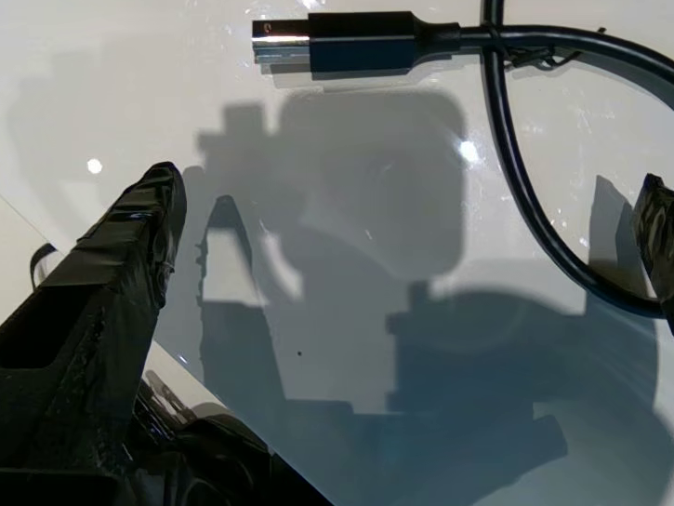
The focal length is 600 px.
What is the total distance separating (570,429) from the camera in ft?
0.494

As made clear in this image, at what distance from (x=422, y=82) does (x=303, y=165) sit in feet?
0.116

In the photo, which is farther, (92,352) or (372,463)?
(372,463)

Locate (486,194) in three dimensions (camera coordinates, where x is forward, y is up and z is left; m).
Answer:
(0.146, 0.014, -0.037)

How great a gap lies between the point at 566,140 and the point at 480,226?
2.9 cm

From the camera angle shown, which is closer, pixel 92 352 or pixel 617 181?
pixel 92 352

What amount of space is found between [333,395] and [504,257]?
0.180ft

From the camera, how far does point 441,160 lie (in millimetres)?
146

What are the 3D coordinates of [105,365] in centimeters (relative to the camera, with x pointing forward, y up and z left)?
(8.8, -1.6, 3.3)

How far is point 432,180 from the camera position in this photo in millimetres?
146

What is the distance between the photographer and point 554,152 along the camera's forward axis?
14.3 cm

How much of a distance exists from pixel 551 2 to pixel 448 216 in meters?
0.057

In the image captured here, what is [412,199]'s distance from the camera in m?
0.147

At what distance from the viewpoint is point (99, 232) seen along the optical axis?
0.106 m

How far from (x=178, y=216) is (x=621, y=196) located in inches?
4.13

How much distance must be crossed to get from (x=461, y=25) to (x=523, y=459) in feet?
0.357

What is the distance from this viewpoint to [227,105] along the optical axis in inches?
5.83

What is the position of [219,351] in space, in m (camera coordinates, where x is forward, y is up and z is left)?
(0.153, -0.025, 0.029)

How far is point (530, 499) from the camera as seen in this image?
0.153 metres

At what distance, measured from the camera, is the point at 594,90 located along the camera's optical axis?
0.141 m
